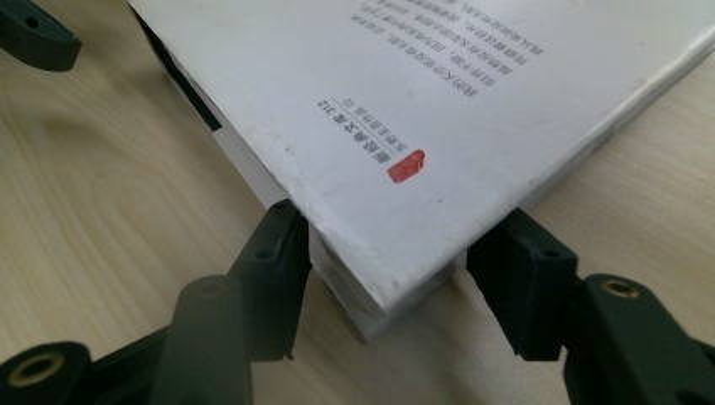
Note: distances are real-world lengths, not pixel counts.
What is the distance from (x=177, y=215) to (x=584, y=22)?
0.450 feet

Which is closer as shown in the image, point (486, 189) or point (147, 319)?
point (486, 189)

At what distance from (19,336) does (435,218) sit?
0.429 ft

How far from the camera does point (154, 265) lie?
12.2cm

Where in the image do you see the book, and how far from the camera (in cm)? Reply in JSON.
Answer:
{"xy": [420, 83], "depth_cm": 8.6}

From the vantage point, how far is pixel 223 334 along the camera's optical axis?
0.182 ft

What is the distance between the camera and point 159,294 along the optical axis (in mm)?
118

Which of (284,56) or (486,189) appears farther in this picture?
(284,56)

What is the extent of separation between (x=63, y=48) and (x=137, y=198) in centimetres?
5.2

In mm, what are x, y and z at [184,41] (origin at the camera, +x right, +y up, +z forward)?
(-48, 45, 102)

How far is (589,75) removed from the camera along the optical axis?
0.083m

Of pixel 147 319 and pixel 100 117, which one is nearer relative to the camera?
pixel 147 319

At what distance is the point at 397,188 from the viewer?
0.075 m

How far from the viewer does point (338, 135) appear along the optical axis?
82 mm

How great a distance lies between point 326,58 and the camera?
0.093 m

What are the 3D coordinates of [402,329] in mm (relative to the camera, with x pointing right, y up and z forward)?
(14, -39, 112)

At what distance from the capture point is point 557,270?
70 mm

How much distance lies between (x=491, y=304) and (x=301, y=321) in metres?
0.057
